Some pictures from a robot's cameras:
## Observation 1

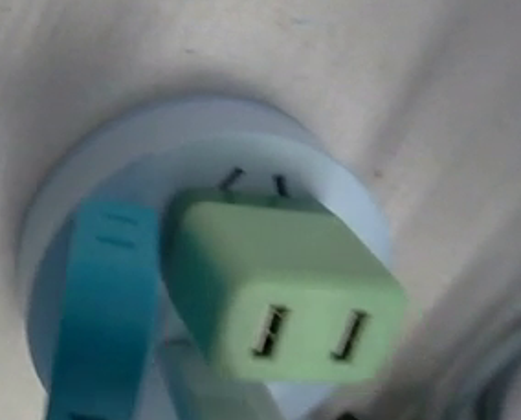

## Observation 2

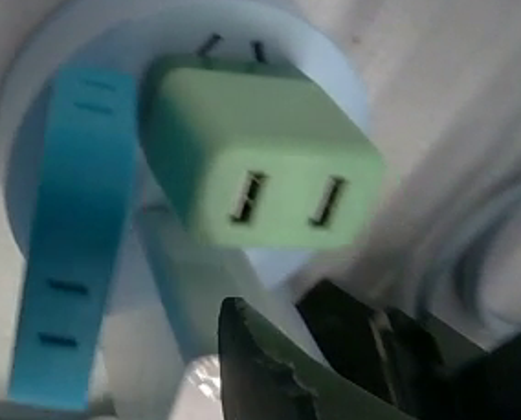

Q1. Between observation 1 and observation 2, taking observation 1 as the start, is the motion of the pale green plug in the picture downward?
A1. No

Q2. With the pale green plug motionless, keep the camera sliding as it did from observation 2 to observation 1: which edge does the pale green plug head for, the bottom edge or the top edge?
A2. The bottom edge

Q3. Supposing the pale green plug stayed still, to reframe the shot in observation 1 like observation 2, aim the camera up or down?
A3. Down

